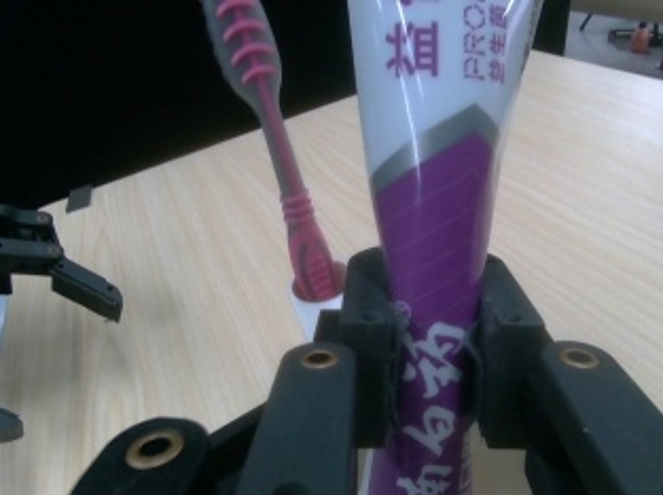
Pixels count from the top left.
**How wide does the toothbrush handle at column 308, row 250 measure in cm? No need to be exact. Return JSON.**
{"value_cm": 1}

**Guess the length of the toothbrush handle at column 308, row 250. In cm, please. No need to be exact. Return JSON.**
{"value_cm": 3}

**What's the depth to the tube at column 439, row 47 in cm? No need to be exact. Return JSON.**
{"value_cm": 7}

